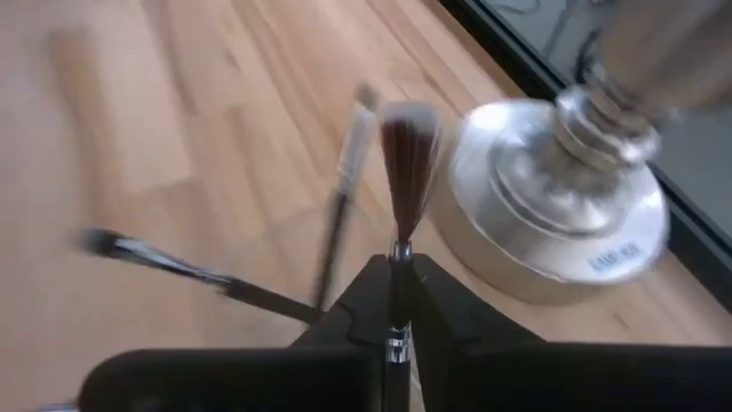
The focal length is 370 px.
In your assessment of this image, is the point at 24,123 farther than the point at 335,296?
Yes

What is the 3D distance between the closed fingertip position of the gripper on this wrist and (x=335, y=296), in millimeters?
100

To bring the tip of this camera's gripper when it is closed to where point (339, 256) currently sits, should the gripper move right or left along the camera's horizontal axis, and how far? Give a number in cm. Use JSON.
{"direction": "left", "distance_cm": 2.4}

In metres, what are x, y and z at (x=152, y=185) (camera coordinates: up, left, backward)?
(0.014, 0.128, -0.225)

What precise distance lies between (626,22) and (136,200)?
0.251 m

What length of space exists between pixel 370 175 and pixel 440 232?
0.059m

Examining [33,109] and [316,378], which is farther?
[33,109]

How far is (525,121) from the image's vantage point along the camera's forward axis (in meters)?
0.220

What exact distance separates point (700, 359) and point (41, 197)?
285mm

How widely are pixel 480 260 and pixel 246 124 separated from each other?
6.93 inches

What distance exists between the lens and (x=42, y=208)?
211 millimetres

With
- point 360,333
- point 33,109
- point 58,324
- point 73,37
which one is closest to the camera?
point 360,333

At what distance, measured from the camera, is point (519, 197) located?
0.191 m

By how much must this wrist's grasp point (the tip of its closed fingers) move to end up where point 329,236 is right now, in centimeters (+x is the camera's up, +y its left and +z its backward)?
(0.2, 3.0, -10.9)

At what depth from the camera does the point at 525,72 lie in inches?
11.35

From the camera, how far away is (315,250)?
0.213 metres

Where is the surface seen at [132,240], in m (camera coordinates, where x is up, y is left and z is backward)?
(-0.018, 0.129, -0.206)

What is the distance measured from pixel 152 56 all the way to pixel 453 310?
11.99 inches

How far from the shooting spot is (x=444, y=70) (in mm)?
299

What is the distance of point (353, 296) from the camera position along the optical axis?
77 millimetres

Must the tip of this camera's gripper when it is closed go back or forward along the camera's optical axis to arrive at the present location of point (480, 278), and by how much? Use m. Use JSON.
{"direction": "forward", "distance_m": 0.096}

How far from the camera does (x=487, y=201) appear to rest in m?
0.197

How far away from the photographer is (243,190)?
229 millimetres

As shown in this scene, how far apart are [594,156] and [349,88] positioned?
175 mm

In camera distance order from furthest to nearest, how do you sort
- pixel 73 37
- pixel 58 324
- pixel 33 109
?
pixel 73 37
pixel 33 109
pixel 58 324

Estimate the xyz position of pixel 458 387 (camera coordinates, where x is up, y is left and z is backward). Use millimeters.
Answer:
(-31, -16, -64)
